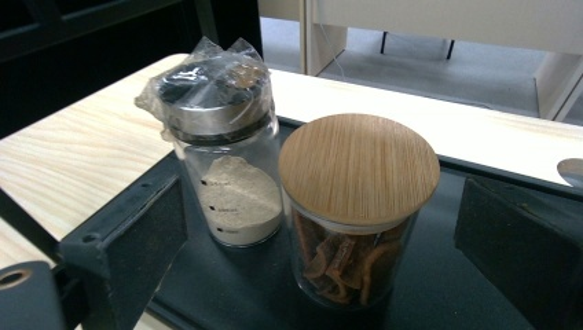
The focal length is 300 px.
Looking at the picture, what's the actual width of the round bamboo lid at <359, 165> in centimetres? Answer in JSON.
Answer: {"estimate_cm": 6.5}
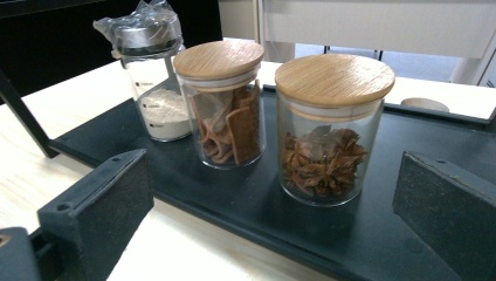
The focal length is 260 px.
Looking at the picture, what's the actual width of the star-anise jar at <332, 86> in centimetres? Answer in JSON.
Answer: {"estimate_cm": 6.0}
